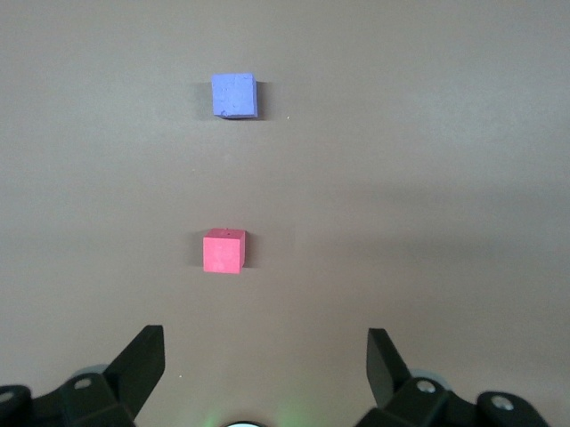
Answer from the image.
### how far do the fingers have to go forward to get to the purple-blue cube @ (235, 96)
Give it in centimetres.
36.8 cm.

### How far is it from the fingertips to the pinkish-red cube @ (222, 252)? Give it in centimetres.
40.7 cm.

### From the wrist camera, does the purple-blue cube @ (235, 96) show up left or right of the gripper?
Left.

### Robot, how far up or down in your own frame do you need to shift to line up with the purple-blue cube @ (235, 96)? Give it in centimetres.
Up 21.1 cm.

